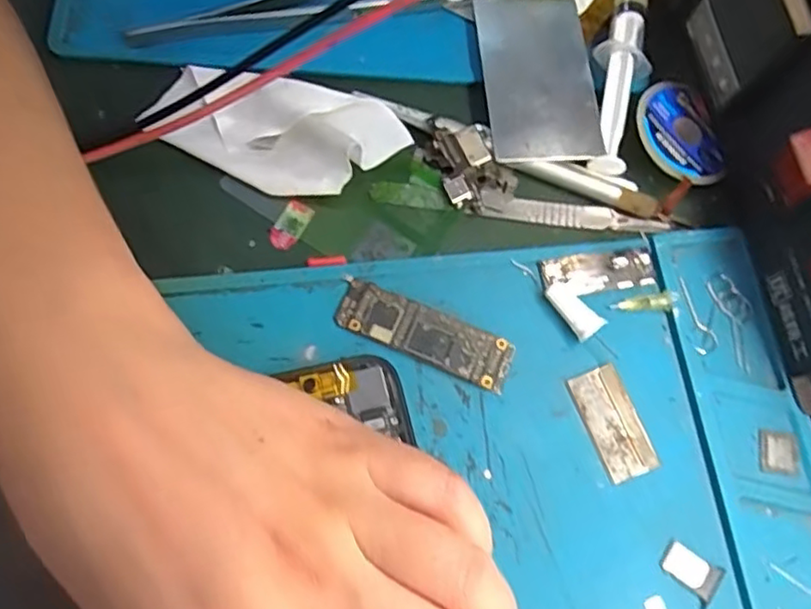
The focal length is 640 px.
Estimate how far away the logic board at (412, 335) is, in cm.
22.8
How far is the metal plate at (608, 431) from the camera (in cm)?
22.4
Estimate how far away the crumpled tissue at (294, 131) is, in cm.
24.0
